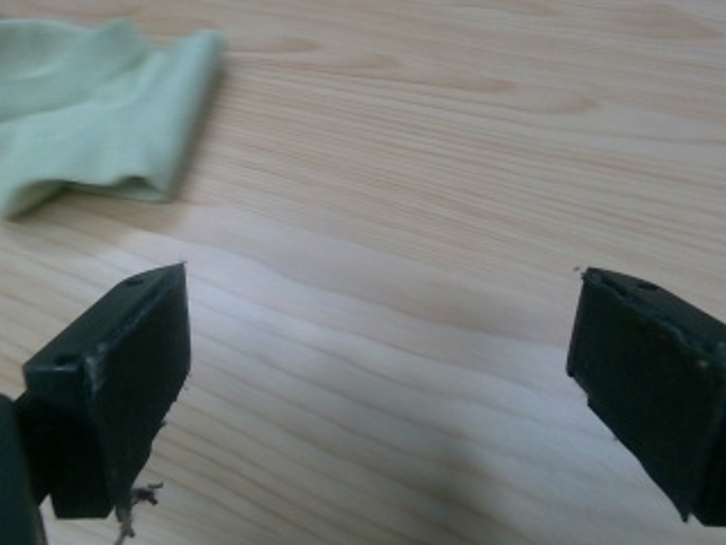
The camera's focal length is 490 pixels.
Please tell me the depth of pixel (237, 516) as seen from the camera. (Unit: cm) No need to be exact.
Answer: Approximately 12cm
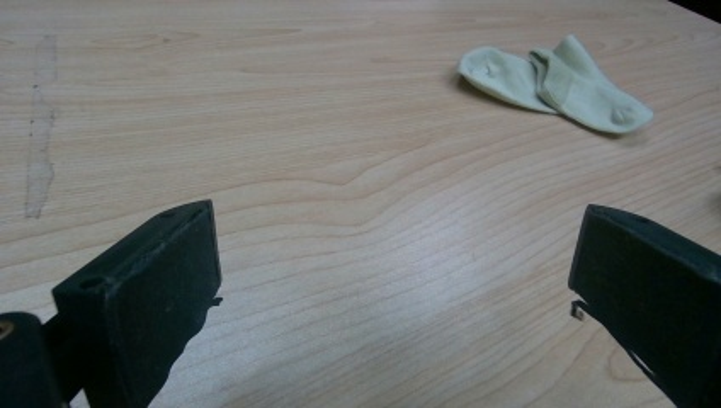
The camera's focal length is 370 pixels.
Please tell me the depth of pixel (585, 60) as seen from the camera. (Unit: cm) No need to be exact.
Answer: Approximately 27cm
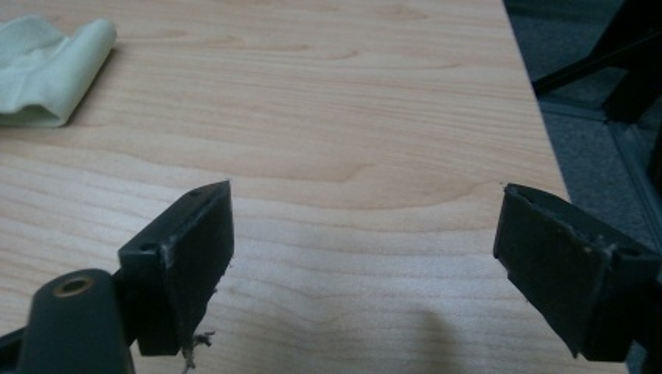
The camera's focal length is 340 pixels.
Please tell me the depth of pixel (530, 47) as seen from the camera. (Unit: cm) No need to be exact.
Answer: Approximately 133cm
